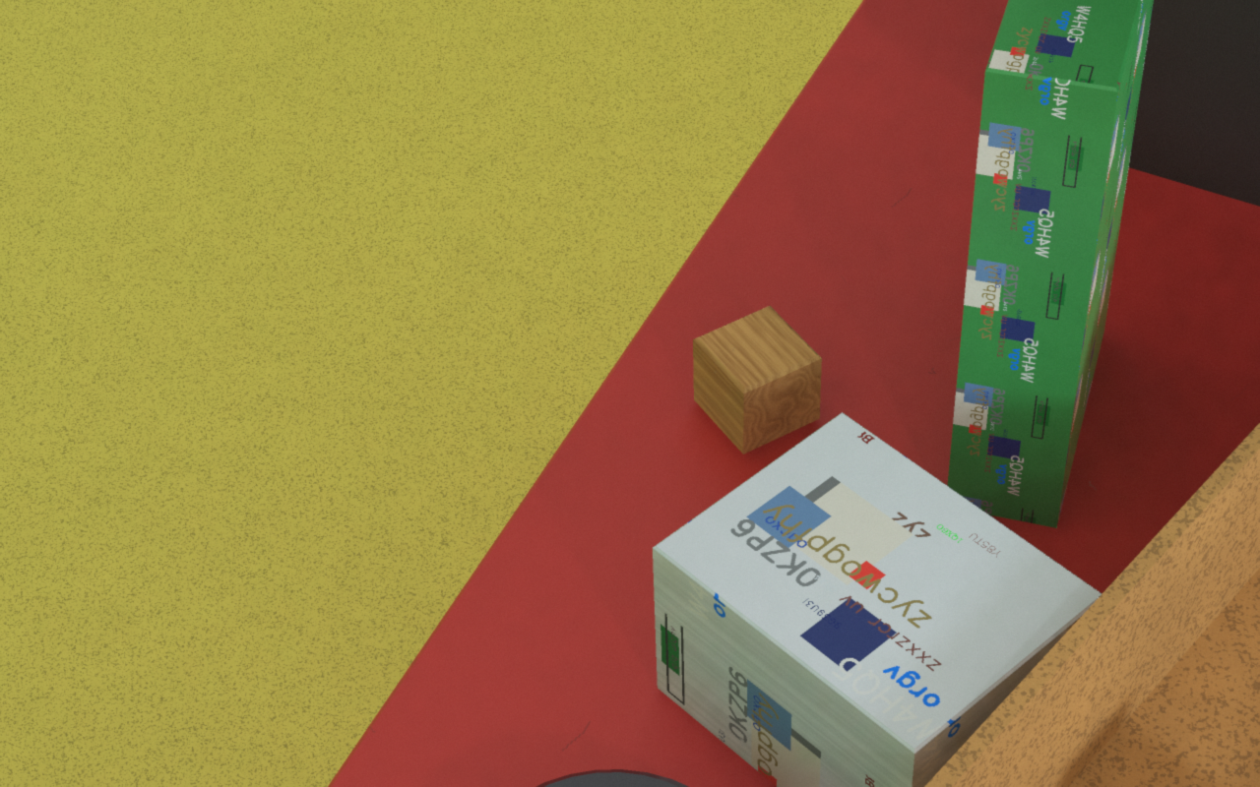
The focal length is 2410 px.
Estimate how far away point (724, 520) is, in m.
0.704
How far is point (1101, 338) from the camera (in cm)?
83.8
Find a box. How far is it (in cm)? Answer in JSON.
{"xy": [1042, 245], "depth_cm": 70.6}
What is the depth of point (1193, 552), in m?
0.701
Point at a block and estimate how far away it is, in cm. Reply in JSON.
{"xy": [757, 379], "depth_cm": 79.6}
